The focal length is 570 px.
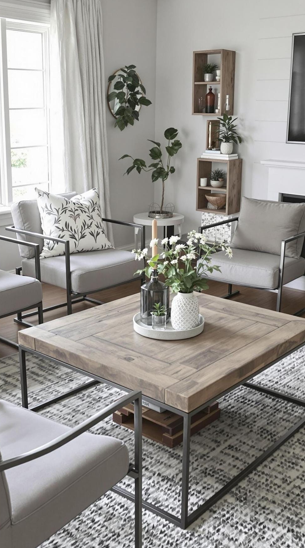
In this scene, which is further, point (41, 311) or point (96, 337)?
point (41, 311)

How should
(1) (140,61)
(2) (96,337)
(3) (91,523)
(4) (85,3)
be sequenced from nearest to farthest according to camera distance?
(3) (91,523) < (2) (96,337) < (4) (85,3) < (1) (140,61)

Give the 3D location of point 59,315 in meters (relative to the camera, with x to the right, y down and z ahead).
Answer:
(-0.70, 0.32, 4.25)

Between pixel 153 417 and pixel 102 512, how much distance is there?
1.61 ft

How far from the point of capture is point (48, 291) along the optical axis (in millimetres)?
4938

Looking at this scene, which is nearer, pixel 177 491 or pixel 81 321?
pixel 177 491

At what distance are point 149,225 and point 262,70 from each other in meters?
1.86

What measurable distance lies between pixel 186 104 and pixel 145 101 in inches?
24.9

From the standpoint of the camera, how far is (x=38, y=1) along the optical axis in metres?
4.82

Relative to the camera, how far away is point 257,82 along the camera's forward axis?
533 cm

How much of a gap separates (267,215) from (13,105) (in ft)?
7.93

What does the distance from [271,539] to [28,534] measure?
943 millimetres

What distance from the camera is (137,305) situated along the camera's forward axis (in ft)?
9.80

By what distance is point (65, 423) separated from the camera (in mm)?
2728

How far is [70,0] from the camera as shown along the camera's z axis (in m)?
4.92

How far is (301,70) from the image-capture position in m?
4.97

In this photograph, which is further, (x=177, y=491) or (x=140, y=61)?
(x=140, y=61)

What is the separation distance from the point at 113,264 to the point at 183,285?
64.9 inches

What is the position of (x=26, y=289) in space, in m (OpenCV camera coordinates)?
(-0.79, 0.10, 3.55)

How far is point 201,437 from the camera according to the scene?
8.65 feet

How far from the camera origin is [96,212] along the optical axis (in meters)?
4.42

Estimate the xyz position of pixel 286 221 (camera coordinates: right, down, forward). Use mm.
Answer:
(1034, -404, 4375)

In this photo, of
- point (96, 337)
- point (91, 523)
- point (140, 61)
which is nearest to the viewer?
point (91, 523)
